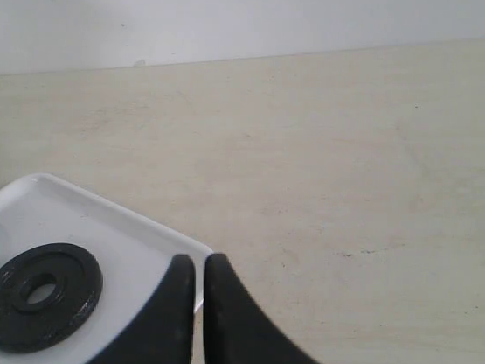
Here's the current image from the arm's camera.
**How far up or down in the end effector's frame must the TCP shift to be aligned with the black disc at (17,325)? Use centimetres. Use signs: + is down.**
13.8

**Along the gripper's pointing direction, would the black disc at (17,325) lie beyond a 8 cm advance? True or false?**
True

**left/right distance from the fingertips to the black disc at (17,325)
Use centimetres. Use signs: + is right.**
-12.8

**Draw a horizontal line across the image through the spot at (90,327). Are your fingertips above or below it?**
Above

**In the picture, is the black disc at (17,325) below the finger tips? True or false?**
True

